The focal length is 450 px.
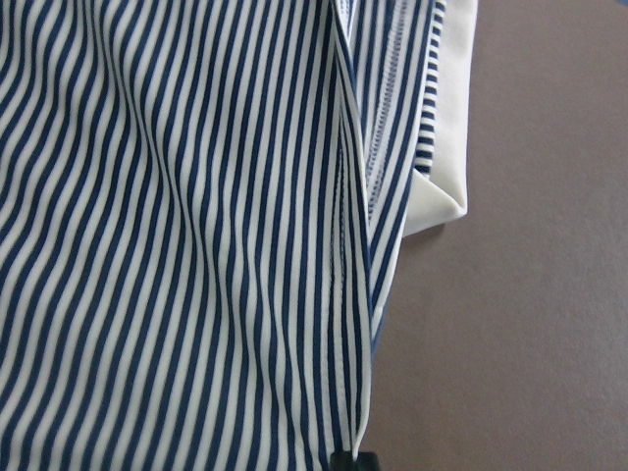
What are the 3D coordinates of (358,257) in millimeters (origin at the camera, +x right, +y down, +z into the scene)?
(17, 9, 181)

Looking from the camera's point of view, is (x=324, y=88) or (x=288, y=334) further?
(x=324, y=88)

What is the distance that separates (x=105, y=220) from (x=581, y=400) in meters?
0.22

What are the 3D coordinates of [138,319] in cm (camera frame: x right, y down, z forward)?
(-6.7, 3.2, 17.3)

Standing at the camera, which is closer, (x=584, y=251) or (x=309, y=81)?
(x=309, y=81)

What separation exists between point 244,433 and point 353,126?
0.427 feet

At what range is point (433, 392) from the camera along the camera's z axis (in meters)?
0.19

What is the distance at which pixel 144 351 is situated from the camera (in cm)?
17.0

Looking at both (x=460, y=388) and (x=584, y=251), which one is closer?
(x=460, y=388)

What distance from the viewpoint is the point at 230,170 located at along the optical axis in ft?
0.62

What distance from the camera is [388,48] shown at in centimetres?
21.4

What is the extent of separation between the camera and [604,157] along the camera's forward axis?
0.783ft

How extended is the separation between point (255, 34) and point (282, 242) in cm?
9.6

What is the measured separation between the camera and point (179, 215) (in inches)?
7.23

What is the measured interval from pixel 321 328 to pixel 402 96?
11.1cm

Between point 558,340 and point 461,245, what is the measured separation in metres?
0.06

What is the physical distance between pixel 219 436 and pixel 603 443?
17.0 cm

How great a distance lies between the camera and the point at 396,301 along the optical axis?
0.20 m

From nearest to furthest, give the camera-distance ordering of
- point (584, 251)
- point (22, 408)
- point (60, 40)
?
point (22, 408) < point (60, 40) < point (584, 251)

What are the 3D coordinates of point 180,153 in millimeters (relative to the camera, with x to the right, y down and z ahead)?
(-55, -33, 185)

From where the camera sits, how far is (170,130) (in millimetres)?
187

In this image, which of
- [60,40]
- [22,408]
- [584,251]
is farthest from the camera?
[584,251]

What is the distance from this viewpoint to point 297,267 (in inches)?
7.19
